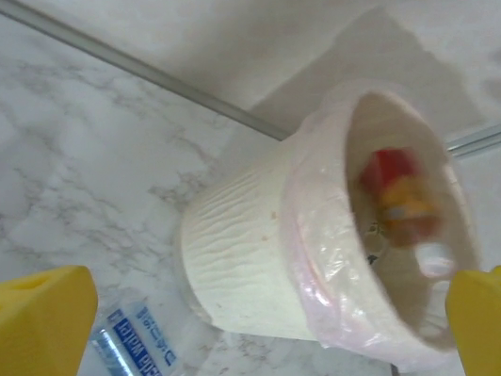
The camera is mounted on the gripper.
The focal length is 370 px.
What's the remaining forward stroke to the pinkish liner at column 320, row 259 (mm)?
Approximately 147 mm.
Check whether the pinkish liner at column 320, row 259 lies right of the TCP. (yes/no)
Yes.
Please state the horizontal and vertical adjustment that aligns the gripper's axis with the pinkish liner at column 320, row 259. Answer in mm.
Right: 38 mm; down: 125 mm.
